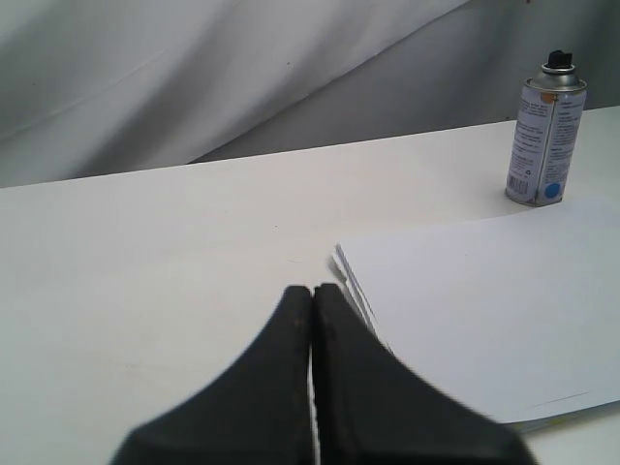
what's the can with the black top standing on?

it's standing on the flat white board or sheet on the right.

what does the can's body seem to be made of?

it looks like metal, with a printed label around it.

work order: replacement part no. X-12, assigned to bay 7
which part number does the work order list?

the work order lists part number X-12.

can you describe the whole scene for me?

a pale, mostly empty tabletop sits in front of a plain grey background. on the right there's a flat white panel with a can near its back edge, and the dark, blurry shape of what looks like the gripper pokes in from the bottom.

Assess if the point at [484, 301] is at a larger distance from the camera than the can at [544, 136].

no

